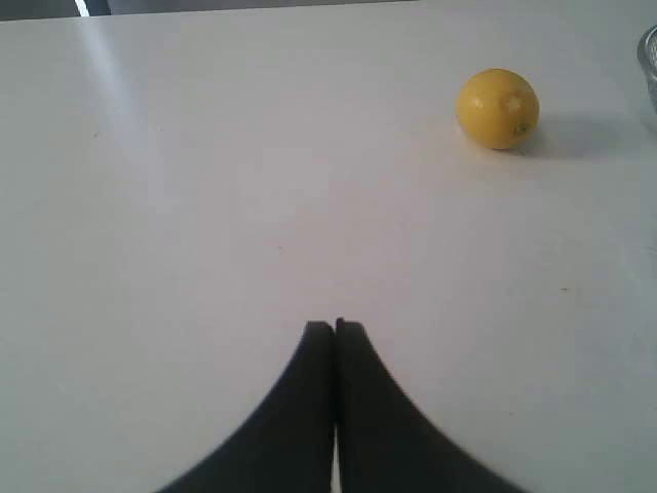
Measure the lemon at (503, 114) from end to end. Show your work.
Actual size ≈ 6.4 cm
Endpoints: (468, 79), (527, 138)
Apparent size = √((527 - 468)² + (138 - 79)²) = 83 px
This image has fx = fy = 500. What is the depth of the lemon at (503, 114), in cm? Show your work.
Depth = focal length × actual size / apparent size = 500 × 6.4 / 83 = 38.6 cm
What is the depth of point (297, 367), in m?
0.09
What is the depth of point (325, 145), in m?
0.44
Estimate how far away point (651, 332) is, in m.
0.28
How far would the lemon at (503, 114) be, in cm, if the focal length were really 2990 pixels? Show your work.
Depth = focal length × actual size / apparent size = 2990 × 6.4 / 83 = 230.6 cm
